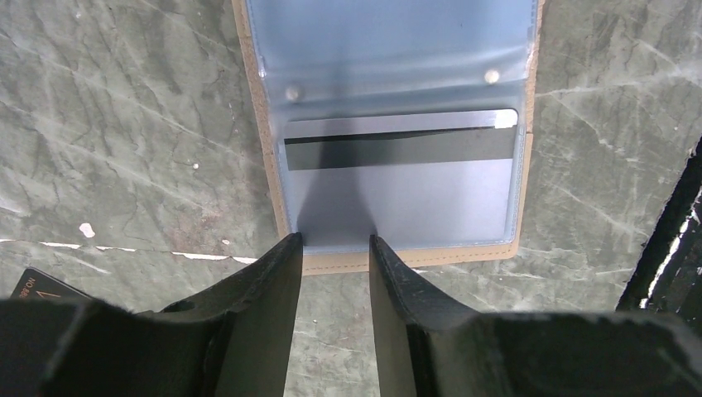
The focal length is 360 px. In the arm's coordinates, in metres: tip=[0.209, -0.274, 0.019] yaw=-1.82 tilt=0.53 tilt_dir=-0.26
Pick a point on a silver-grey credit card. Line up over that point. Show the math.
Silver-grey credit card: pixel (406, 194)
Where the gripper would land: (335, 238)
Error right in the image ≈ 0.029 m
Error up in the image ≈ 0.021 m
Image right, in the arm's axes = (cos(yaw), sin(yaw)) = (cos(-1.82), sin(-1.82)) = (-0.247, -0.969)
Image up, in the arm's axes = (-sin(yaw), cos(yaw)) = (0.969, -0.247)
Move = error right · image right + error up · image up = 0.029 · (-0.247, -0.969) + 0.021 · (0.969, -0.247) = (0.013, -0.033) m
Target = tip + move = (0.209, -0.274) + (0.013, -0.033) = (0.222, -0.307) m
Length of the move = √(0.013² + (-0.033)²) = 0.035 m
Lined up before the move (within 0.02 m)? 0.035 ≥ 0.02, so no
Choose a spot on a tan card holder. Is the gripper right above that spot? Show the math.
Tan card holder: pixel (431, 259)
Where the gripper would land: (335, 238)
Error right in the image ≈ 0.043 m
Error up in the image ≈ -0.013 m
Image right, in the arm's axes = (cos(yaw), sin(yaw)) = (cos(-1.82), sin(-1.82)) = (-0.247, -0.969)
Image up, in the arm's axes = (-sin(yaw), cos(yaw)) = (0.969, -0.247)
Move = error right · image right + error up · image up = 0.043 · (-0.247, -0.969) + (-0.013) · (0.969, -0.247) = (-0.023, -0.038) m
Target = tip + move = (0.209, -0.274) + (-0.023, -0.038) = (0.186, -0.312) m
Length of the move = √((-0.023)² + (-0.038)²) = 0.044 m
Lined up (within 0.02 m)? 0.044 ≥ 0.02, so no
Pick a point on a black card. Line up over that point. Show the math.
Black card: pixel (42, 285)
Where the gripper would land: (335, 238)
Error right in the image ≈ -0.138 m
Error up in the image ≈ -0.029 m
Image right, in the arm's axes = (cos(yaw), sin(yaw)) = (cos(-1.82), sin(-1.82)) = (-0.247, -0.969)
Image up, in the arm's axes = (-sin(yaw), cos(yaw)) = (0.969, -0.247)
Move = error right · image right + error up · image up = -0.138 · (-0.247, -0.969) + (-0.029) · (0.969, -0.247) = (0.006, 0.141) m
Target = tip + move = (0.209, -0.274) + (0.006, 0.141) = (0.215, -0.133) m
Length of the move = √(0.006² + 0.141²) = 0.141 m
Lined up before the move (within 0.02 m)? 0.141 ≥ 0.02, so no
